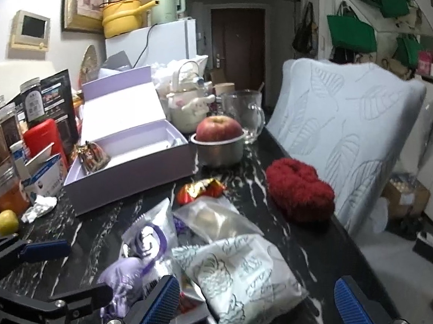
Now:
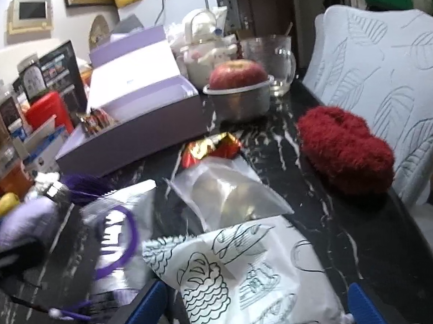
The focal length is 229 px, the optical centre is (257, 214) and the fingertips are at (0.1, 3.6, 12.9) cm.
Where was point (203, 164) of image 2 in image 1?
[201, 201]
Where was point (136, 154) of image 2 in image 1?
[133, 190]
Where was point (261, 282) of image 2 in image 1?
[251, 267]
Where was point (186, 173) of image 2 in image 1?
[188, 207]
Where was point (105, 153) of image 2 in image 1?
[108, 186]
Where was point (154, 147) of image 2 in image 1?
[149, 185]
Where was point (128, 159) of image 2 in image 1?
[127, 192]
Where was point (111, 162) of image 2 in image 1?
[113, 194]
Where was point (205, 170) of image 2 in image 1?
[204, 205]
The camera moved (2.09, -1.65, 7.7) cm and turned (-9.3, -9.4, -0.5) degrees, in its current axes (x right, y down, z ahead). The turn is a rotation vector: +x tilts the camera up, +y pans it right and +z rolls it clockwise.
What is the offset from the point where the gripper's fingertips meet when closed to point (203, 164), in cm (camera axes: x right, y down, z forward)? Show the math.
In image 1: (201, 201)
Lens distortion: small
Without the rotation = (201, 201) rotated by (9.3, 9.4, 0.5) degrees = (239, 163)
Parallax in x = 239 - 203 = 36 px
Pixels from centre = 239 - 257 = -18 px
Depth = (focal length * move right - pixels from centre * move ahead) / parallax = (229 * 2.09 - (-18) * 7.7) / 36 = (478.61 - (-138.6)) / 36 = 617.21 / 36 = 17.1 cm
Right of the camera ~ -4.2 cm
Down from the camera ~ -3.9 cm
From the fingertips = (right, down, depth) - fingertips = (-4.2, -3.9, 17.1) - (0.1, 3.6, 12.9) = (-4.3, -7.5, 4.2) cm
Between the fingers? no
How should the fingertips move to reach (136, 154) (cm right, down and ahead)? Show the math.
In image 1: (133, 190)
Lens distortion: large, but it has little effect on this depth
Without the rotation = (133, 190) rotated by (9.3, 9.4, 0.5) degrees = (176, 154)
Parallax in x = 176 - 136 = 40 px
Pixels from centre = 176 - 257 = -81 px
Depth = (focal length * move right - pixels from centre * move ahead) / parallax = (229 * 2.09 - (-81) * 7.7) / 40 = (478.61 - (-623.7)) / 40 = 1102.31 / 40 = 27.6 cm
Right of the camera ~ -16.7 cm
Down from the camera ~ -8.1 cm
From the fingertips = (right, down, depth) - fingertips = (-16.7, -8.1, 27.6) - (0.1, 3.6, 12.9) = (-16.8, -11.7, 14.7) cm
Between the fingers? no
